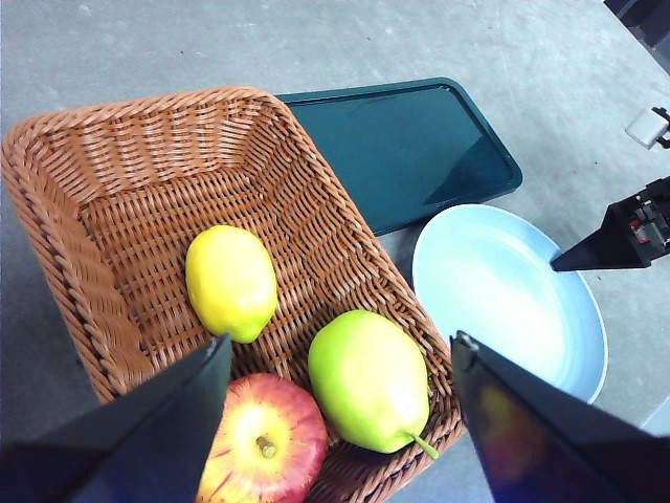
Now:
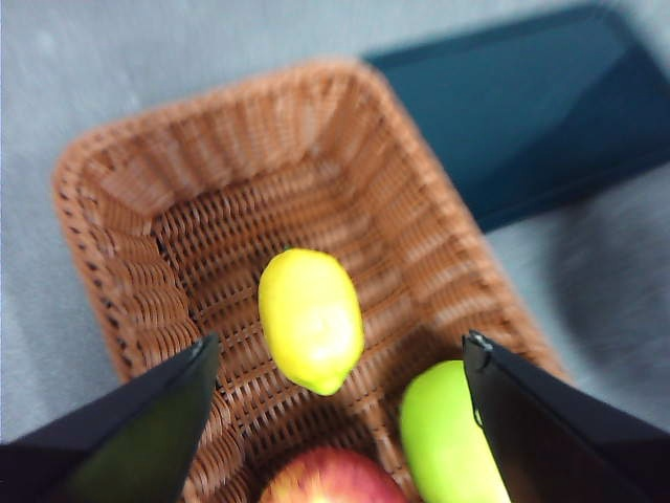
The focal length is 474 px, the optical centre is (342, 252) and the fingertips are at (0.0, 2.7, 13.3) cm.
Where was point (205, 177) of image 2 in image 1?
[132, 174]
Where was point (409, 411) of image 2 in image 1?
[318, 345]
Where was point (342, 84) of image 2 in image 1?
[257, 104]
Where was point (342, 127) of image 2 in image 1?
[256, 141]
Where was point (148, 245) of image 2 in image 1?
[78, 225]
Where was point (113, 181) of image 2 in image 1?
[51, 163]
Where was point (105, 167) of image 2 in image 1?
[47, 148]
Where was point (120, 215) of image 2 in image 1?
[56, 194]
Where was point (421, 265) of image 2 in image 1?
[320, 254]
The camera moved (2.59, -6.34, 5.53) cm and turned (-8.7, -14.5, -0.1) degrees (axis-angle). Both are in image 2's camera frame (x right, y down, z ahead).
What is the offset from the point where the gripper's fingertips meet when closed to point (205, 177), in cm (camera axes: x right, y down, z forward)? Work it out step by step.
Same point in image 1: (132, 174)
Lens distortion: small
Corrected for the turn = (132, 174) rotated by (8.7, 14.5, 0.1) degrees = (259, 106)
Shift in y = 106 − 177 = -71 px
Pixels from centre = 106 − 252 = -146 px
Depth = (focal length × move down − pixels from centre × move ahead) / shift = (474 × (-6.34) − (-146) × 5.53) / (-71) = (-3005.16 − (-807.38)) / (-71) = -2197.78 / (-71) = 31.0 cm
Right of the camera = (x − centre x) × depth / focal length = (205 − 342) × 31.0 / 474 = -9.0 cm
Down from the camera = (y − centre y) × depth / focal length = (177 − 252) × 31.0 / 474 = -4.9 cm
Offset = (right, down, depth) − fingertips = (-9.0, -4.9, 31.0) − (0.0, 2.7, 13.3) = (-9.0, -7.6, 17.7) cm
Would closing now pinch that exact spot? no
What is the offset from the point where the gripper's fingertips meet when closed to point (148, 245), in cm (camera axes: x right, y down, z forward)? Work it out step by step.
Same point in image 1: (78, 225)
Lens distortion: small
Corrected for the turn = (78, 225) rotated by (8.7, 14.5, 0.1) degrees = (215, 157)
Shift in y = 157 − 245 = -88 px
Pixels from centre = 157 − 252 = -95 px
Depth = (focal length × move down − pixels from centre × move ahead) / shift = (474 × (-6.34) − (-95) × 5.53) / (-88) = (-3005.16 − (-525.35)) / (-88) = -2479.81 / (-88) = 28.2 cm
Right of the camera = (x − centre x) × depth / focal length = (148 − 342) × 28.2 / 474 = -11.5 cm
Down from the camera = (y − centre y) × depth / focal length = (245 − 252) × 28.2 / 474 = -0.4 cm
Offset = (right, down, depth) − fingertips = (-11.5, -0.4, 28.2) − (0.0, 2.7, 13.3) = (-11.5, -3.1, 14.9) cm
Would closing now pinch that exact spot? no
